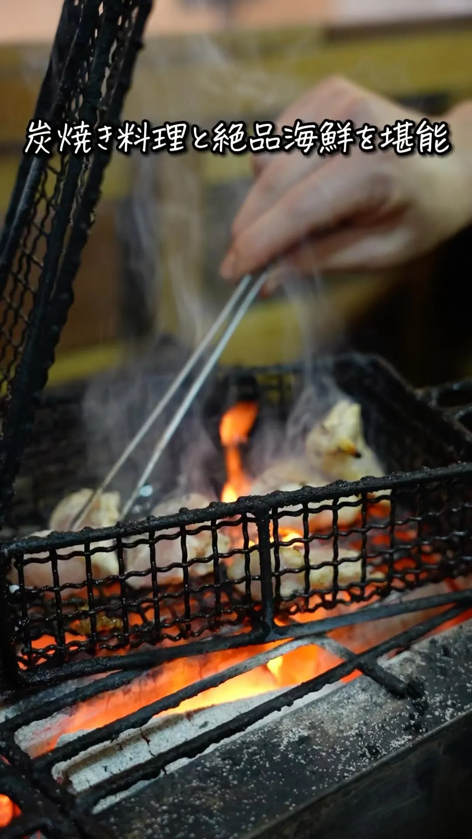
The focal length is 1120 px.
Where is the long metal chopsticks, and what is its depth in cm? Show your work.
Location: (235, 298)
Edges: (74, 529), (265, 270)
Apparent size = √((265 − 74)² + (529 − 270)²) = 322 px
Physical size ≈ 15.0 cm
Depth = focal length × physical size / apparent size = 1120 × 15.0 / 322 = 52.2 cm
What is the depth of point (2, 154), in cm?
62.4
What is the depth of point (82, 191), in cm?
38.3
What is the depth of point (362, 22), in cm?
73.2
